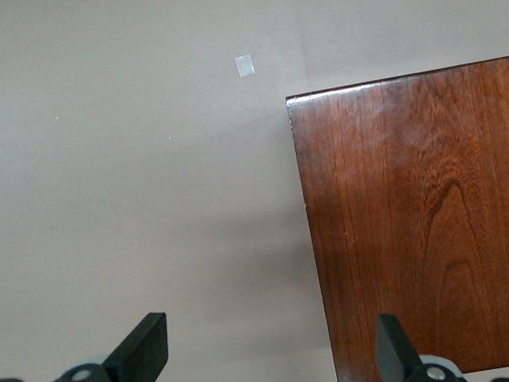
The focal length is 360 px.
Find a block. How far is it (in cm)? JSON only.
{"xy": [422, 167], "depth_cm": 36.9}
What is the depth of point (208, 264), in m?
0.607
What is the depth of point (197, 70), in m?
0.555
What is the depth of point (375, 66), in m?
0.553
